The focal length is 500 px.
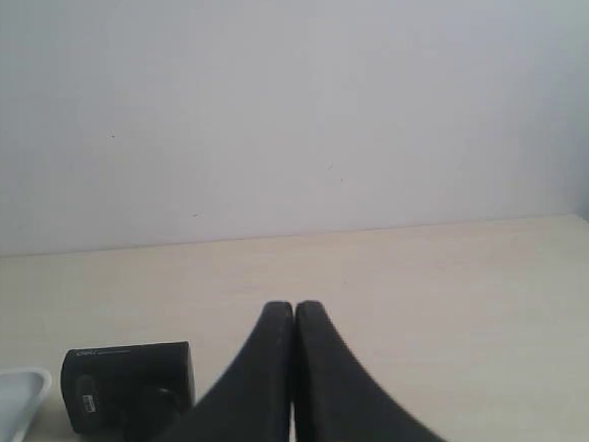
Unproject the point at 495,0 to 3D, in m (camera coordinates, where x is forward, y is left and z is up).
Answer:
(0.583, -0.237, 0.260)

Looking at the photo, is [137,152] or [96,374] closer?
[96,374]

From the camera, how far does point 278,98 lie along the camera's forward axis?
62.4 centimetres

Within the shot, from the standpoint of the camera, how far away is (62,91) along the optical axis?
2.001 ft

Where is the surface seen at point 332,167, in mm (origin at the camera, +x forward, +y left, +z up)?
(668, -51, 73)

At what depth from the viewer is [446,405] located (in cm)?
40.6

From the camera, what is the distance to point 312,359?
90mm

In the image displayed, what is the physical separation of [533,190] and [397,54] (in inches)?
10.83

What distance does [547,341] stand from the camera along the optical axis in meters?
0.47

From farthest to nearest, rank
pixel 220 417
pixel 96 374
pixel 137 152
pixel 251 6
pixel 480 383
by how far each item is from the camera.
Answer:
pixel 137 152
pixel 251 6
pixel 480 383
pixel 96 374
pixel 220 417

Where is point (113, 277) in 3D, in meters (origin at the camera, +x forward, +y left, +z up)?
(0.633, 0.229, -0.070)

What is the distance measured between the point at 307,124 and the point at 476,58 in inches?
8.81

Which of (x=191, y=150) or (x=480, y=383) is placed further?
(x=191, y=150)

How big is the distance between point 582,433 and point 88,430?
37.0 centimetres

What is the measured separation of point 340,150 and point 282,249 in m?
0.15

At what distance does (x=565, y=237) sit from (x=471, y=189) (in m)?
0.13

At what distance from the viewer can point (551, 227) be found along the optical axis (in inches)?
27.09

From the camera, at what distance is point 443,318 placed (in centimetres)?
51.1

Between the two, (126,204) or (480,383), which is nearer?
(480,383)

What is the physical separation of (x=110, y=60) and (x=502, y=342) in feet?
1.75

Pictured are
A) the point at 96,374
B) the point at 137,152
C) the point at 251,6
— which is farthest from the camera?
the point at 137,152

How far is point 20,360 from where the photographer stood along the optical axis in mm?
490

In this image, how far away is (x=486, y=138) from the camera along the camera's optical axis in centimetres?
65.9
